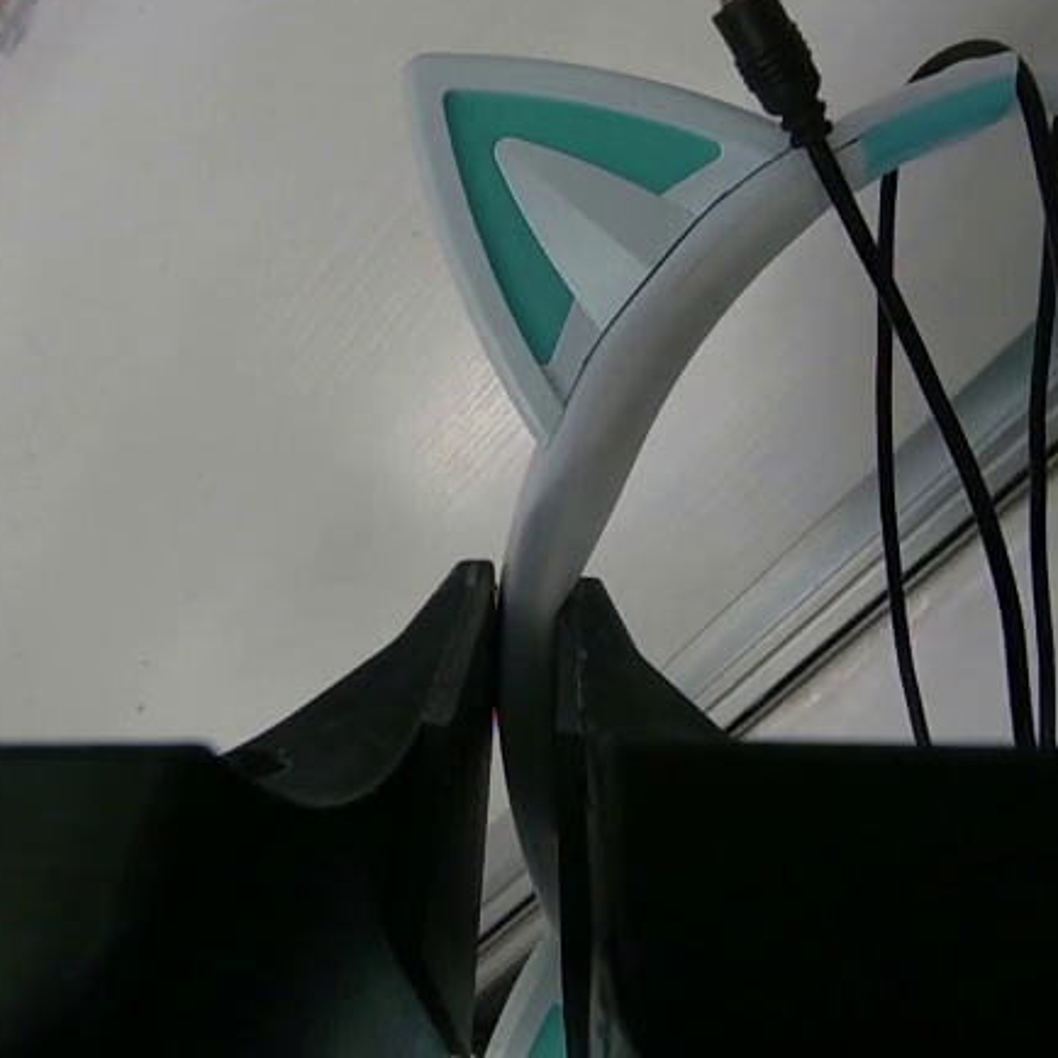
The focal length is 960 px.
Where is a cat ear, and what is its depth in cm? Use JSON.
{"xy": [564, 174], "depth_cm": 12.5}
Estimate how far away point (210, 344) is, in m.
0.394
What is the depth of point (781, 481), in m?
0.358
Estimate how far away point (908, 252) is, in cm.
32.4
